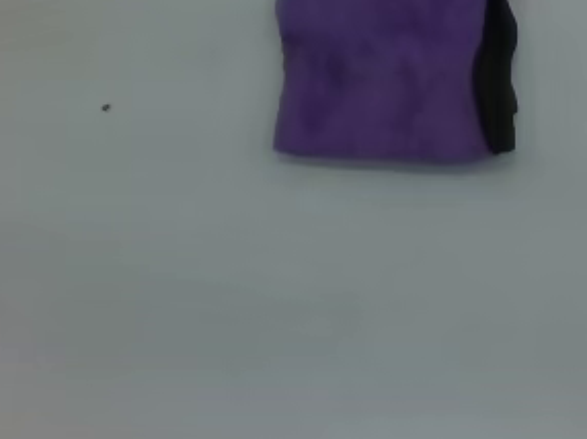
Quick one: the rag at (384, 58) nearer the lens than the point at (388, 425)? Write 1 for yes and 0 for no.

0

